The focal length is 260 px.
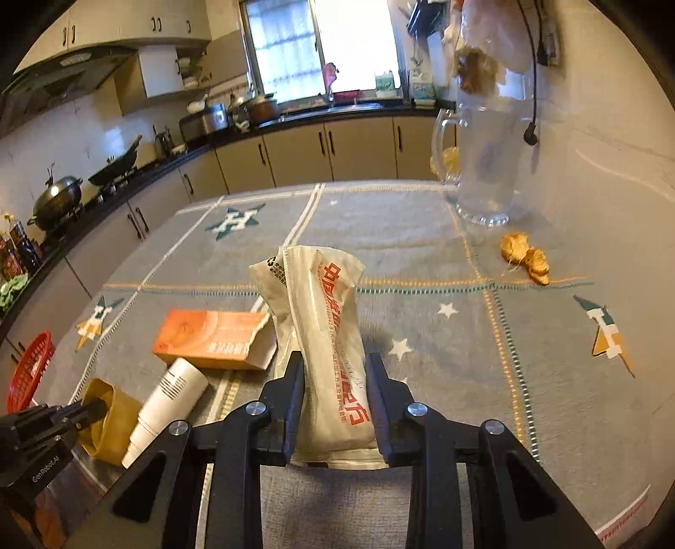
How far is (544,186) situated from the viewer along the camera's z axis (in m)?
0.396

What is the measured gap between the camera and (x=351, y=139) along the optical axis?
1220 mm

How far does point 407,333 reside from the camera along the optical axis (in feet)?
0.613

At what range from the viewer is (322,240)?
0.978 feet

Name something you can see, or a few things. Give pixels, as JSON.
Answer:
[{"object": "glass jug", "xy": [484, 168]}, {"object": "tin", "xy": [112, 422]}]

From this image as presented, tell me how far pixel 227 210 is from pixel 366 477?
45.6 centimetres

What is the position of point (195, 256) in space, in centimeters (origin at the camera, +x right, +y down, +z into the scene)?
(-19.3, -5.0, 32.4)

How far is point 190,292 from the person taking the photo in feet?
0.866

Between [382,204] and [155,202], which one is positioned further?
[155,202]

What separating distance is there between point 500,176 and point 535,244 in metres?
0.095

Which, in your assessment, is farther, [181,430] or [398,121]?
[398,121]

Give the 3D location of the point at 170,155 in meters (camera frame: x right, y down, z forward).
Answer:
(-1.115, -0.937, 1.340)

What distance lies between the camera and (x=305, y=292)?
4.47 inches

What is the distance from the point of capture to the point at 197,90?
138.1cm

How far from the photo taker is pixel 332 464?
0.092 meters

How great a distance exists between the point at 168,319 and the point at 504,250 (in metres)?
0.340

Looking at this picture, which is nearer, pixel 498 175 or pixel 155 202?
pixel 498 175

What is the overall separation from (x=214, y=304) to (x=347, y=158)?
130.5cm
